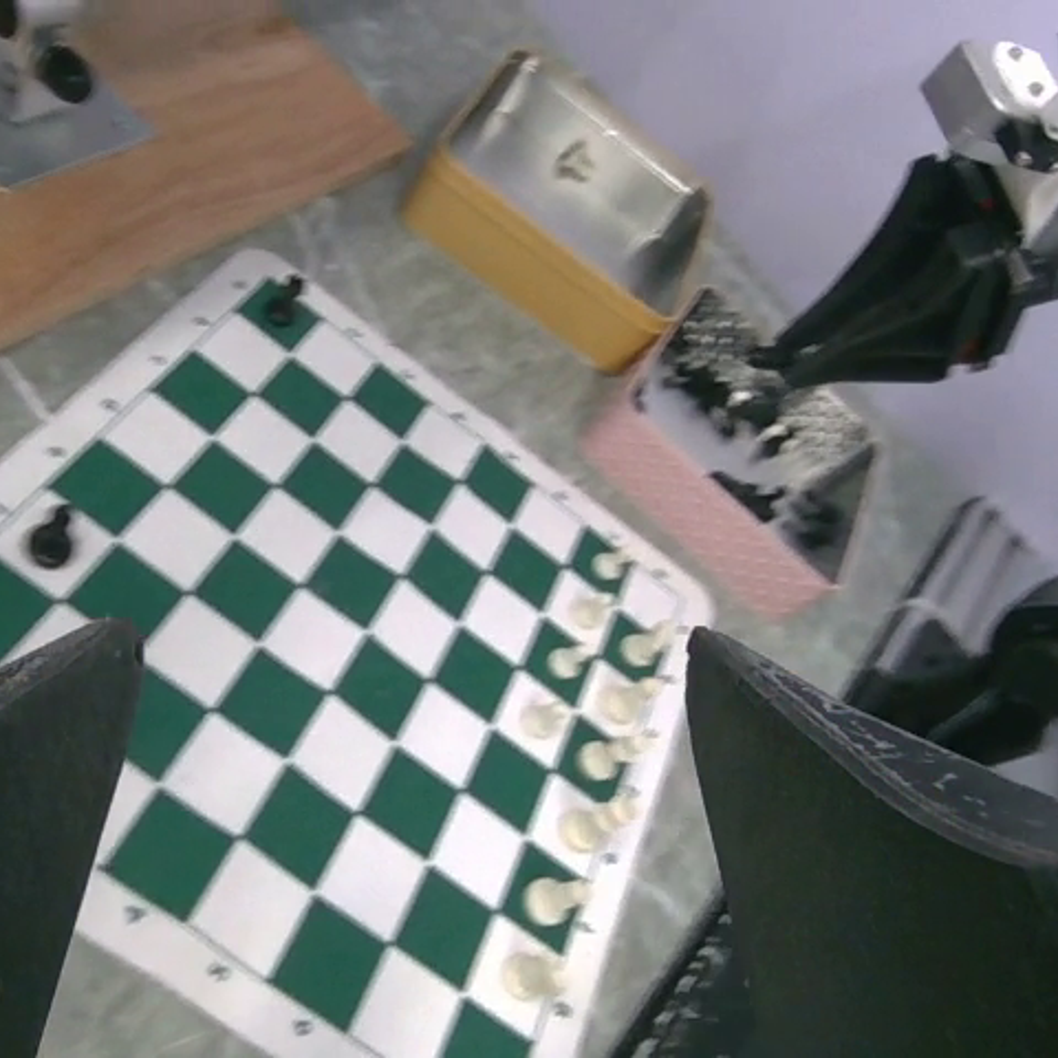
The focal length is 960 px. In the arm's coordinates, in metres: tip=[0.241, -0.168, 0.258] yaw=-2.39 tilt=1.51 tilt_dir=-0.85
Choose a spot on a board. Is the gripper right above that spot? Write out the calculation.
Board: at (349, 556)
Where the gripper would land: (99, 943)
Gap right in the image ≈ 0.077 m
Gap up in the image ≈ 0.181 m
Image right, in the arm's axes = (cos(yaw), sin(yaw)) = (cos(-2.39), sin(-2.39)) = (-0.731, -0.683)
Image up, in the arm's axes = (-sin(yaw), cos(yaw)) = (0.683, -0.731)
Move = gap right × image right + gap up × image up = 0.077 × (-0.731, -0.683) + 0.181 × (0.683, -0.731) = (0.067, -0.185) m
Target = tip + move = (0.241, -0.168) + (0.067, -0.185) = (0.308, -0.353) m
Distance to move = √(0.067² + (-0.185)²) = 0.197 m
Lined up (within 0.02 m)? 0.197 ≥ 0.02, so no
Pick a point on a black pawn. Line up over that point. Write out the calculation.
Black pawn: at (49, 538)
Where the gripper would land: (99, 943)
Gap right in the image ≈ -0.053 m
Gap up in the image ≈ 0.140 m
Image right, in the arm's axes = (cos(yaw), sin(yaw)) = (cos(-2.39), sin(-2.39)) = (-0.731, -0.683)
Image up, in the arm's axes = (-sin(yaw), cos(yaw)) = (0.683, -0.731)
Move = gap right × image right + gap up × image up = -0.053 × (-0.731, -0.683) + 0.140 × (0.683, -0.731) = (0.134, -0.066) m
Target = tip + move = (0.241, -0.168) + (0.134, -0.066) = (0.375, -0.234) m
Distance to move = √(0.134² + (-0.066)²) = 0.149 m
Lined up to begin with (within 0.02 m)? 0.149 ≥ 0.02, so no
